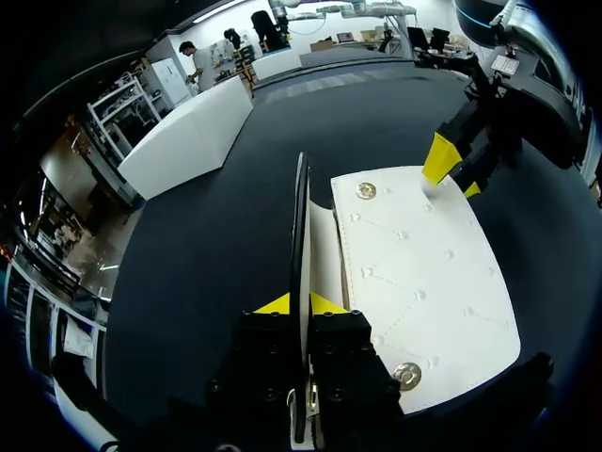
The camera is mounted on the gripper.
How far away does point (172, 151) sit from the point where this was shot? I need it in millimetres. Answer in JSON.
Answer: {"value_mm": 360}
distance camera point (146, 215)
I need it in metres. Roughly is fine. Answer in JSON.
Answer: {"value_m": 0.42}
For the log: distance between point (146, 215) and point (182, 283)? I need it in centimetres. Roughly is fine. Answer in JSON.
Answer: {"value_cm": 32}
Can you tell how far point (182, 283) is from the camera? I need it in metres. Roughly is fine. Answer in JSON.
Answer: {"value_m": 0.25}
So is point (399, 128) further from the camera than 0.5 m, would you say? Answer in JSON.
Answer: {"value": false}
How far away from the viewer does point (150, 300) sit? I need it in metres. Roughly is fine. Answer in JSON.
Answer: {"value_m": 0.25}
